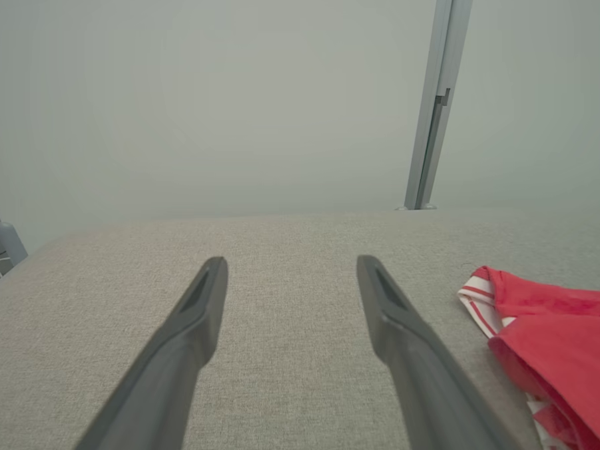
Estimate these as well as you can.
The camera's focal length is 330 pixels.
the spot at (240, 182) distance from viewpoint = 29.8 in
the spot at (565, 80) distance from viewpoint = 27.1 in
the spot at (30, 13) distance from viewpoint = 23.2 in
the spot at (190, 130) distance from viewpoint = 27.6 in
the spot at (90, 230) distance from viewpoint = 18.3 in
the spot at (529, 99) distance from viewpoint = 27.8 in
